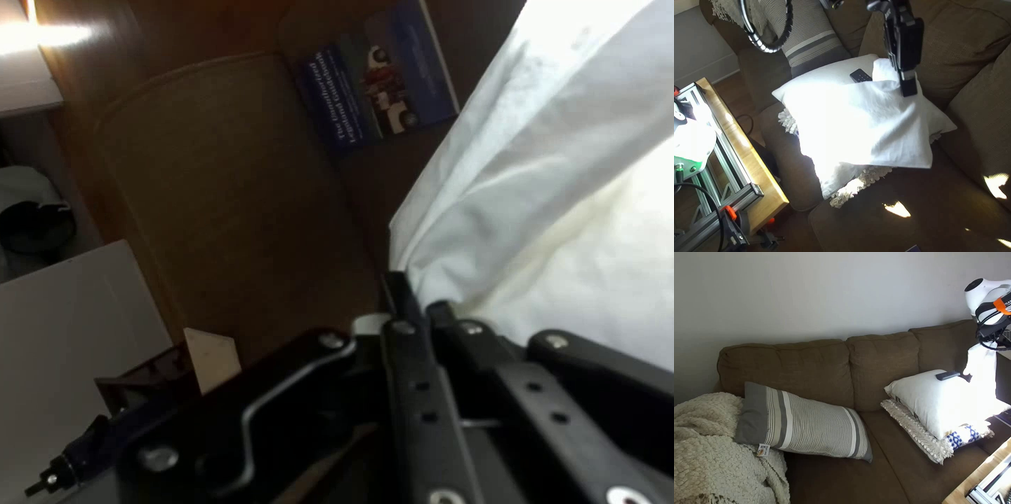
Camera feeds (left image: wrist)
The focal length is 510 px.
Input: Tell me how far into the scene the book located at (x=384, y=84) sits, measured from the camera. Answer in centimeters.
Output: Roughly 72.5 cm from the viewpoint.
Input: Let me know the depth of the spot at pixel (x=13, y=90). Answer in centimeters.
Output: Approximately 244.1 cm.
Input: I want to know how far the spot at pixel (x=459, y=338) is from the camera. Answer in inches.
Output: Estimated at 4.9 in.
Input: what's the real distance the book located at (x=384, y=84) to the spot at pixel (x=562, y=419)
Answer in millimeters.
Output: Around 689 mm.
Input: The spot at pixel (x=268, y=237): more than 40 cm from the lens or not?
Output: Yep.
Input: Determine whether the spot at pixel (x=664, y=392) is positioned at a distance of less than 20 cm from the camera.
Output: Yep.
